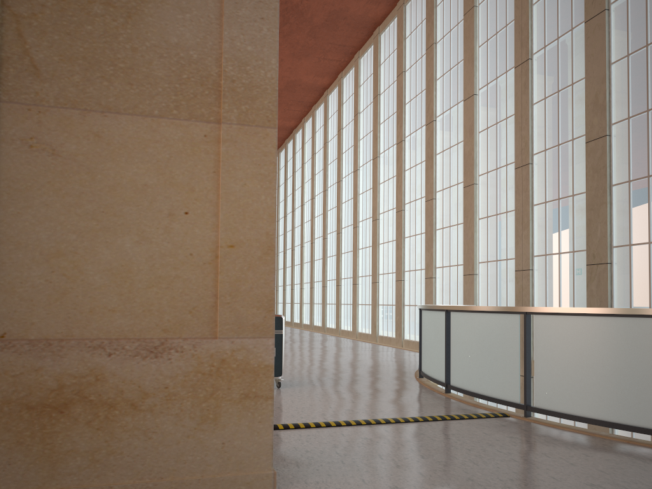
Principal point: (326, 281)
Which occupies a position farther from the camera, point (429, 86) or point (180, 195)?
point (429, 86)

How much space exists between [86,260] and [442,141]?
21517 mm

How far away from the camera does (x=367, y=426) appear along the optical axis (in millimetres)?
8250

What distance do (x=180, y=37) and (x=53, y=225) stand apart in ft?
6.96

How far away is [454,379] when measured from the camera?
429 inches

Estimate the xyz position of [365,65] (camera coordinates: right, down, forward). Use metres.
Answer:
(2.39, -12.97, 33.90)

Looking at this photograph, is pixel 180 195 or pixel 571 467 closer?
pixel 180 195

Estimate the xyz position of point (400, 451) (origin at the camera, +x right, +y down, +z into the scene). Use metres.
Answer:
(0.91, 2.07, 6.88)

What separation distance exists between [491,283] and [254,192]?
16.7 m

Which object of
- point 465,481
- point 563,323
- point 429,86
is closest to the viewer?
point 465,481

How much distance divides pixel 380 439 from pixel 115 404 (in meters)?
3.67

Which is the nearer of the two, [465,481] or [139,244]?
[139,244]

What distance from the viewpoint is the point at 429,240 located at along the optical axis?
82.7 ft

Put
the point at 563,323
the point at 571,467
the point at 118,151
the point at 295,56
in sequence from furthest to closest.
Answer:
the point at 295,56 → the point at 563,323 → the point at 571,467 → the point at 118,151

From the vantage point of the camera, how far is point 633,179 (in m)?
14.7

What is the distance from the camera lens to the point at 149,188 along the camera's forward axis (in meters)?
5.24

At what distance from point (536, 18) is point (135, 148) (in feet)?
57.8

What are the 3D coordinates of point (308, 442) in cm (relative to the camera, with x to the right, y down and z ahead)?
(-23, 208, 728)

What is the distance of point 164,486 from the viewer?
202 inches

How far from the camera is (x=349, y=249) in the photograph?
36.1 meters

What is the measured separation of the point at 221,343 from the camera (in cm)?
535

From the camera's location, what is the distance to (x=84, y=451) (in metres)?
4.97

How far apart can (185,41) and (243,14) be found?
0.64 meters
